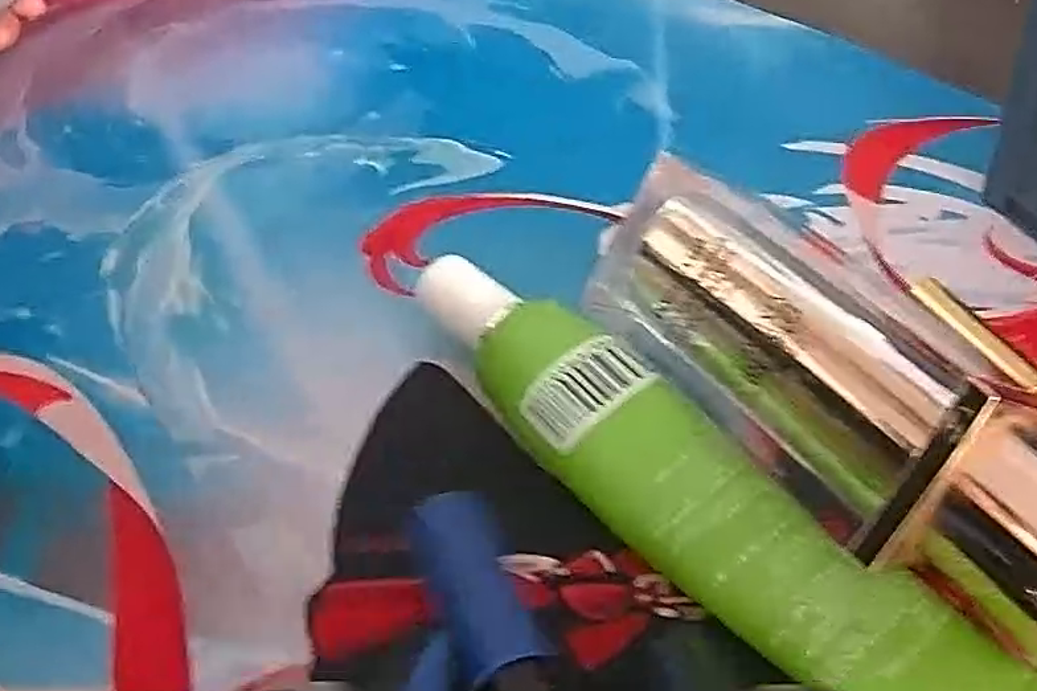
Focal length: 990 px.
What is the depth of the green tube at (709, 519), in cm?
18.3
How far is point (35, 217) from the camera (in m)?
0.279
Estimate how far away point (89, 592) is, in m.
0.181
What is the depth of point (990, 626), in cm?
15.6
